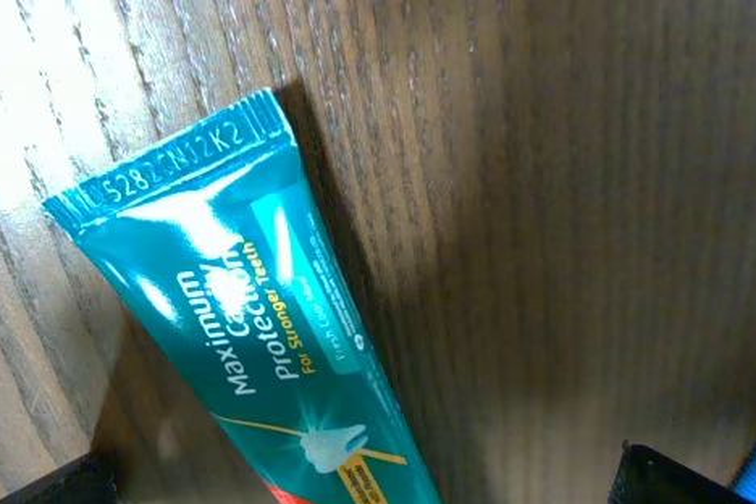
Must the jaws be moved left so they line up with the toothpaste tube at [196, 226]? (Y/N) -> Y
